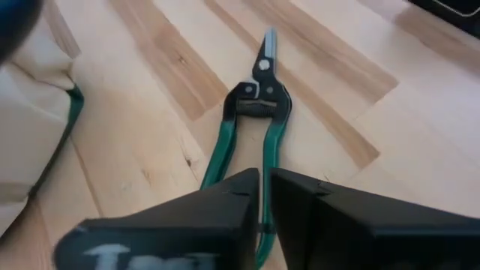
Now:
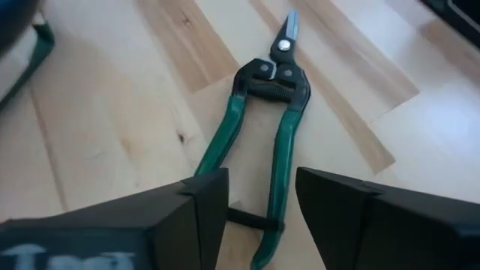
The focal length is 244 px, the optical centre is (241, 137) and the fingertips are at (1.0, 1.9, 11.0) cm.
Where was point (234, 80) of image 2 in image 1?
[224, 104]
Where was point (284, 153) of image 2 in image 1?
[272, 162]
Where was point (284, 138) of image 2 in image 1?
[269, 148]
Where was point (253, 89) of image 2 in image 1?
[242, 109]
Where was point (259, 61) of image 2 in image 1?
[243, 83]
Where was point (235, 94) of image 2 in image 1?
[225, 116]
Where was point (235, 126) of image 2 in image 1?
[229, 144]
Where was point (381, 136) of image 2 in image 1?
[364, 132]
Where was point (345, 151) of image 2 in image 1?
[330, 152]
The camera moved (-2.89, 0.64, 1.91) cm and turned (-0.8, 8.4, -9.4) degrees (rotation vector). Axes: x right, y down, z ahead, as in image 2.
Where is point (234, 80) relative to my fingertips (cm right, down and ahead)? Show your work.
In image 1: (224, 104)
Lens distortion: small
Corrected for the turn = (224, 104) rotated by (0.8, -8.4, 9.4) degrees = (194, 94)
Parallax in x = 194 - 234 = -40 px
Pixels from centre = 194 - 241 = -47 px
Depth = (focal length * move right - pixels from centre * move ahead) / parallax = (244 * (-2.89) - (-47) * 1.91) / (-40) = (-705.16 - (-89.77)) / (-40) = -615.39 / (-40) = 15.4 cm
Right of the camera = (x - centre x) * depth / focal length = (234 - 241) * 15.4 / 244 = -0.4 cm
Down from the camera = (y - centre y) * depth / focal length = (80 - 137) * 15.4 / 244 = -3.6 cm
From the fingertips = (right, down, depth) - fingertips = (-0.4, -3.6, 15.4) - (1.0, 1.9, 11.0) = (-1.4, -5.5, 4.4) cm
If I closed now, would that point be between the fingertips? no
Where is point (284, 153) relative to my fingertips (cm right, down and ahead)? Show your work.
In image 1: (272, 162)
Lens distortion: small
Corrected for the turn = (272, 162) rotated by (0.8, -8.4, 9.4) degrees = (232, 160)
Parallax in x = 232 - 284 = -52 px
Pixels from centre = 232 - 241 = -9 px
Depth = (focal length * move right - pixels from centre * move ahead) / parallax = (244 * (-2.89) - (-9) * 1.91) / (-52) = (-705.16 - (-17.19)) / (-52) = -687.97 / (-52) = 13.2 cm
Right of the camera = (x - centre x) * depth / focal length = (284 - 241) * 13.2 / 244 = 2.3 cm
Down from the camera = (y - centre y) * depth / focal length = (153 - 137) * 13.2 / 244 = 0.9 cm
From the fingertips = (right, down, depth) - fingertips = (2.3, 0.9, 13.2) - (1.0, 1.9, 11.0) = (1.3, -1.0, 2.2) cm
If I closed now, would that point be between the fingertips? no
